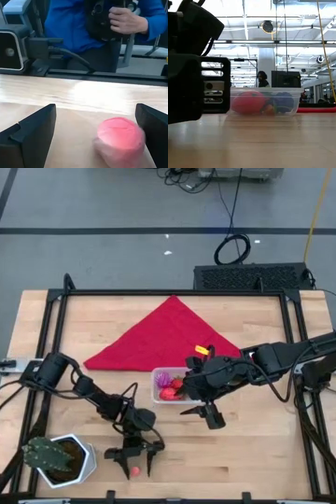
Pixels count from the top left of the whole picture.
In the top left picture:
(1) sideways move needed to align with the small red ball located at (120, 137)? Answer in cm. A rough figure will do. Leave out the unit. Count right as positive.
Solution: +1
